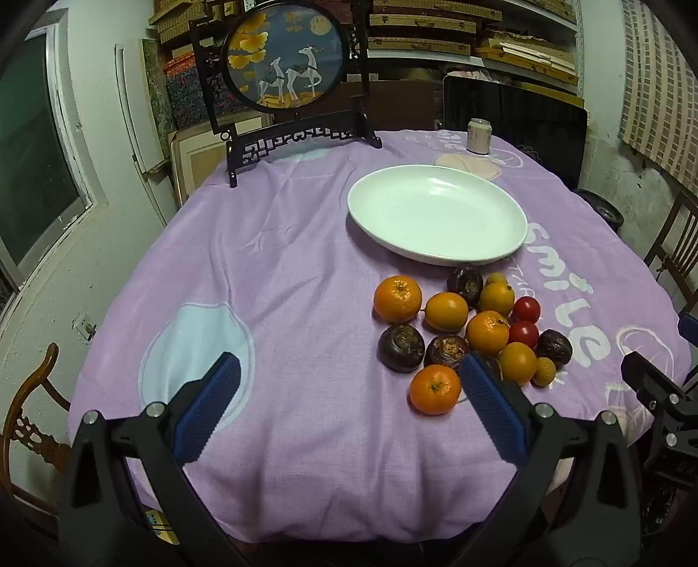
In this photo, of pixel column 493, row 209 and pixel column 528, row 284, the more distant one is pixel column 493, row 209.
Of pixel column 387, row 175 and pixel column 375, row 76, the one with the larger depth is pixel column 375, row 76.
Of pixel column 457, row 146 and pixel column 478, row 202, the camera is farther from pixel column 457, row 146.
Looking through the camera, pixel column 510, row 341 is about 202 millimeters away.
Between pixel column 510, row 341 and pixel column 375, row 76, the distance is 1389 millimeters.
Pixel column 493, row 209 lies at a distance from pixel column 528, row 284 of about 150 millimeters.
